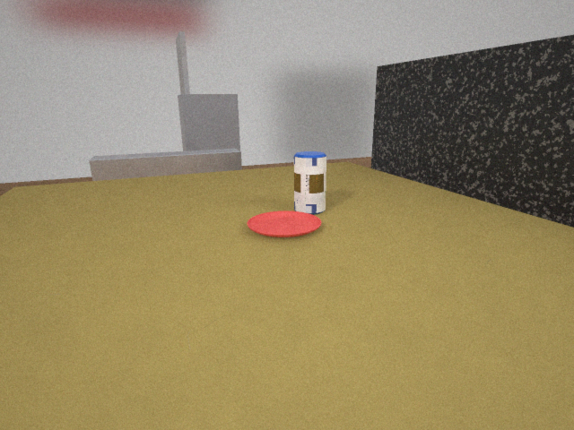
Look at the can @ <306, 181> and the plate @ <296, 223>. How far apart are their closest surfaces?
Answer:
0.018 m
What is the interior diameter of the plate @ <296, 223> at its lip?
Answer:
0.132 m
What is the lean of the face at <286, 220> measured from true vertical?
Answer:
89°
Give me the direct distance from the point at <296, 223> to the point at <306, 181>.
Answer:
0.092 m
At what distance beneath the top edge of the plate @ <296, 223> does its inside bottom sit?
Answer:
0.009 m
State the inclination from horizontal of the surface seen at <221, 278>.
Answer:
0°
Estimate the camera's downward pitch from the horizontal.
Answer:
18°
